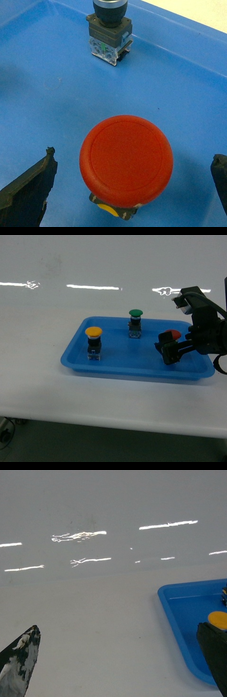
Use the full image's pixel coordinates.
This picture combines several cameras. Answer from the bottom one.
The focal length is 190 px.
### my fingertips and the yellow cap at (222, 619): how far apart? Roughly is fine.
28 cm

